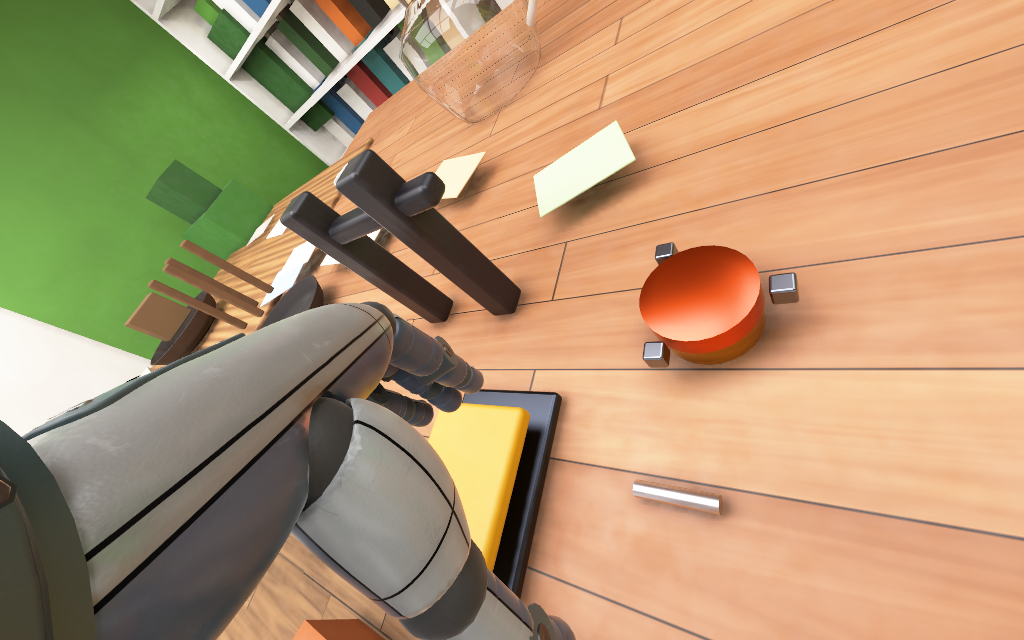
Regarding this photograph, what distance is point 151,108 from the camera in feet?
8.687

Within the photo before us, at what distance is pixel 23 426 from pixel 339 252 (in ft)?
9.759

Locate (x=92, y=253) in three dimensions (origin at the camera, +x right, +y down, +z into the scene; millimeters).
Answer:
(-2568, -407, 2378)

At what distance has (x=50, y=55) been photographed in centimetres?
231.2

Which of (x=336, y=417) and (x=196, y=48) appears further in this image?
(x=196, y=48)

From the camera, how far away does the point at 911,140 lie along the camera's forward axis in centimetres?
38.3

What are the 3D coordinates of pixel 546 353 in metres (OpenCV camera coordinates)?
(0.047, 0.046, 0.528)

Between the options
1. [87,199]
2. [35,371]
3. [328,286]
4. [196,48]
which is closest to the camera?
[328,286]

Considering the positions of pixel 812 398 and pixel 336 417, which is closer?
pixel 336 417

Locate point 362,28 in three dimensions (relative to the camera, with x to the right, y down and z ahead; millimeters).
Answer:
(-927, -1808, 2409)

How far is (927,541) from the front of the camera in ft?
0.830

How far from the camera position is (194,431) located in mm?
55

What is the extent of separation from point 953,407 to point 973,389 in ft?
0.059

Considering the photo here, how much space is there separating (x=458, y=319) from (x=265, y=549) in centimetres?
63.7

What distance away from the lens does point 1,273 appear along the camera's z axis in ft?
6.921

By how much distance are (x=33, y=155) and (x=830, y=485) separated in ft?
12.197

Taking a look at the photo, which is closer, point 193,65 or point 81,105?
point 81,105

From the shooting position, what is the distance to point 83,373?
232.3 centimetres

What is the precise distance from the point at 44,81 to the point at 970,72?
390.1 cm

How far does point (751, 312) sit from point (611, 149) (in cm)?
36.1

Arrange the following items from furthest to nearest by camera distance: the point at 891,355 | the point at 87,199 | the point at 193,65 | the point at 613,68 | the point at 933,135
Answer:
1. the point at 193,65
2. the point at 87,199
3. the point at 613,68
4. the point at 933,135
5. the point at 891,355

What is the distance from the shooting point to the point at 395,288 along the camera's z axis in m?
0.631

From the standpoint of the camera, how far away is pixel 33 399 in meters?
2.171
